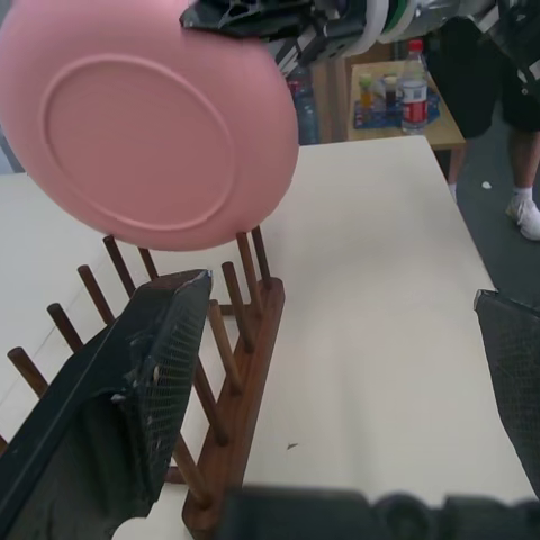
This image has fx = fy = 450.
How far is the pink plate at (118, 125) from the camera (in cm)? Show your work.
Real span ≈ 16.4 cm
Endpoints: (2, 125), (296, 125)
Span in the image = 296 − 2 = 294 px
Depth = focal length × real span ÷ span in the image = 450 × 16.4 ÷ 294 = 25.1 cm
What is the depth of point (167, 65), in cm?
21.6
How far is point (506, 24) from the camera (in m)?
0.30
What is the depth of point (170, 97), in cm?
22.6
